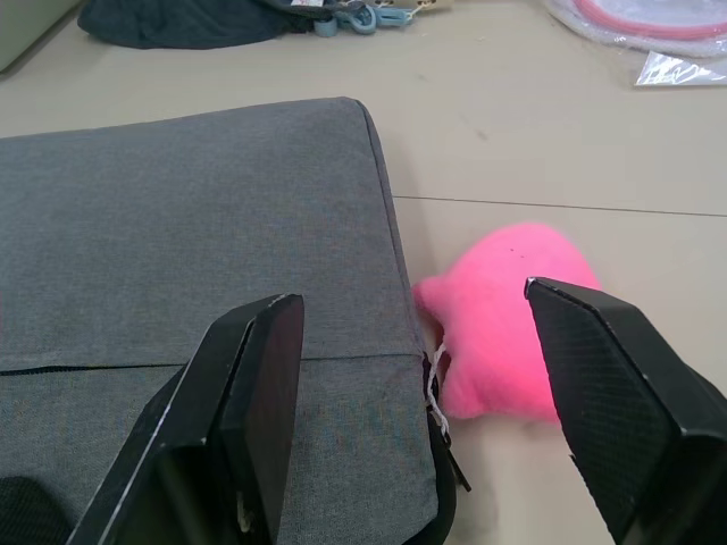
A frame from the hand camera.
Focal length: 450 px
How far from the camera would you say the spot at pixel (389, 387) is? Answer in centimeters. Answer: Close to 18.6 centimeters.
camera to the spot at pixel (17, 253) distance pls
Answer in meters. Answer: Somewhere near 0.234 meters.
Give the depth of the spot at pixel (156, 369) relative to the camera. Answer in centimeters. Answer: It's about 18.7 centimeters away.
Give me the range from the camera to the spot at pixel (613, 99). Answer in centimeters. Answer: The depth is 40.5 centimeters.
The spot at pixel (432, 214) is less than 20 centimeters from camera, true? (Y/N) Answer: N
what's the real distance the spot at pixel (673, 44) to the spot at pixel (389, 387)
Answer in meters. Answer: My estimate is 0.474 meters.
